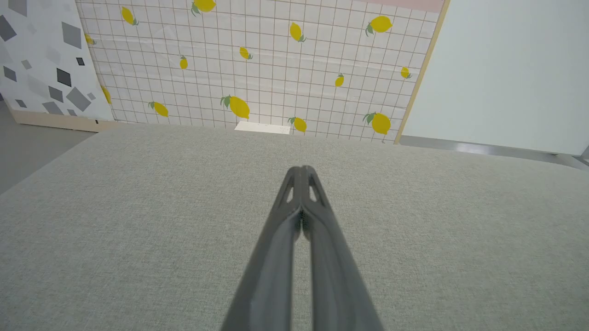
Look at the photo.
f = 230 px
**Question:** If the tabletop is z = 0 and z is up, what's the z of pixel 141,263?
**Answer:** Its height is 0 cm.

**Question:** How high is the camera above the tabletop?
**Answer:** The camera is at 20 cm.

